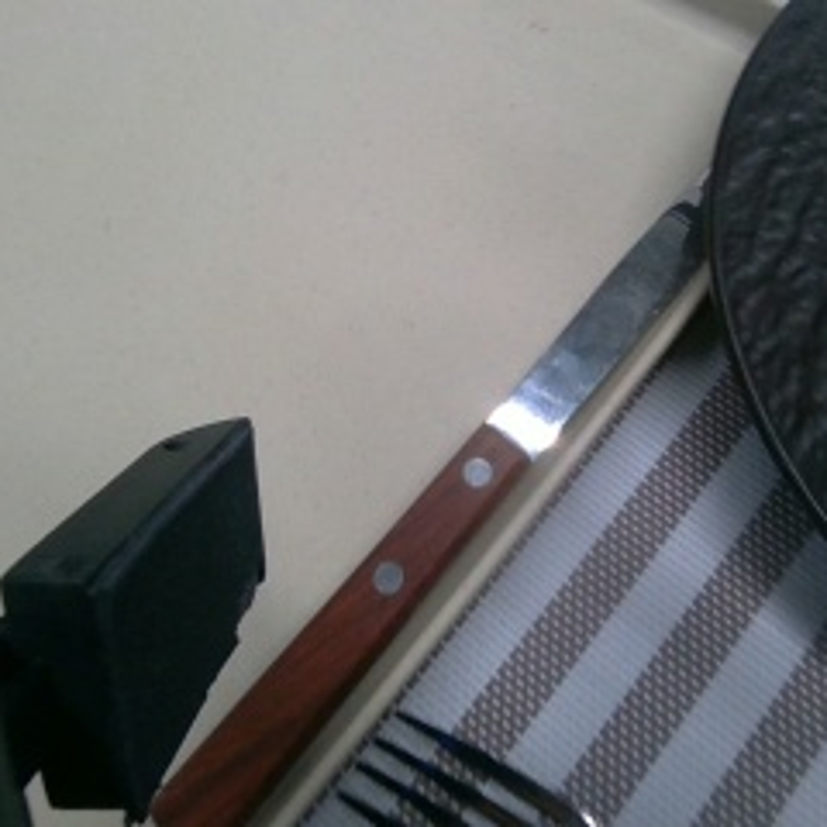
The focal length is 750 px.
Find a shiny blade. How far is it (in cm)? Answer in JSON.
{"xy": [639, 287], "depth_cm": 16.6}
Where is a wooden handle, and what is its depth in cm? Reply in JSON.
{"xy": [225, 783], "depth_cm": 13.4}
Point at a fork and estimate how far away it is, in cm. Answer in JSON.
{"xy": [504, 777], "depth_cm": 14.2}
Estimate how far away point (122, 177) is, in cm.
19.8
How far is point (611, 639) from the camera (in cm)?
15.0
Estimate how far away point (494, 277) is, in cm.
17.8
